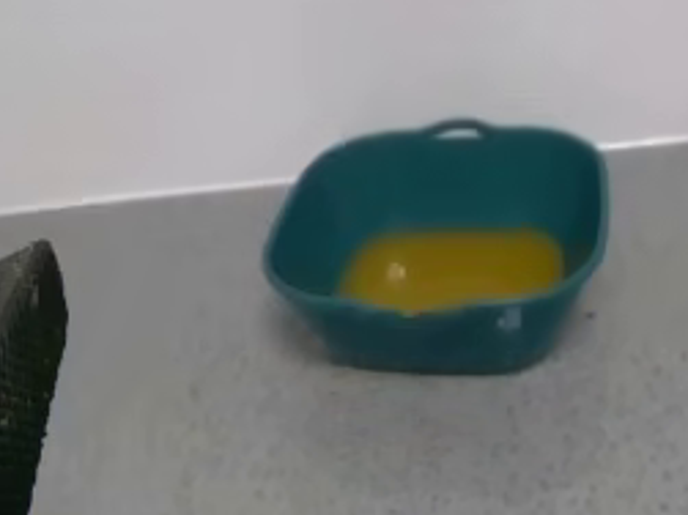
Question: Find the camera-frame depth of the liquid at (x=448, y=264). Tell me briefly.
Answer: Its depth is about 65.6 centimetres.

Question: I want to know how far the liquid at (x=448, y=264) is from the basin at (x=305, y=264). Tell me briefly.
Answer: That's roughly 11.3 centimetres.

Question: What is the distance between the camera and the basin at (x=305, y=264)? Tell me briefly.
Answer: The depth is 61.0 centimetres.

